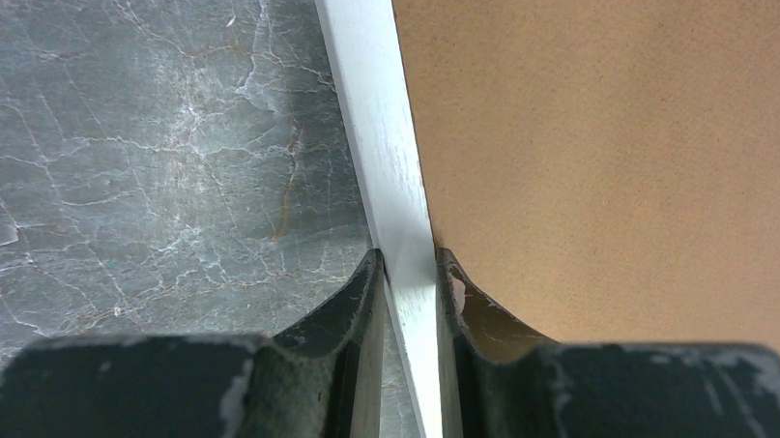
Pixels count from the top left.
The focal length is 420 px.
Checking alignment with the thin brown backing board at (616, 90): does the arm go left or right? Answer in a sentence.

To line up with the thin brown backing board, the gripper must shift right.

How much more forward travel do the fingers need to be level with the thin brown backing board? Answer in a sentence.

In the pointing direction, the distance still to close between the jaws and the thin brown backing board is 2.0 inches.

